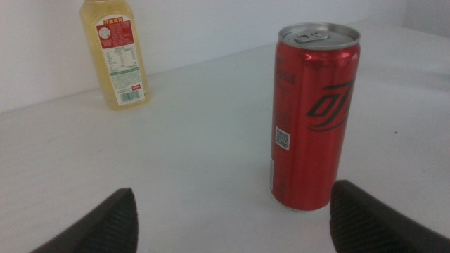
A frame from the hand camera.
**Let me know the length of the can. Report lengths in inches. Leave out the unit.**
6

**How wide does the hand have to open to take the can (inches)? Leave out the unit.**
2

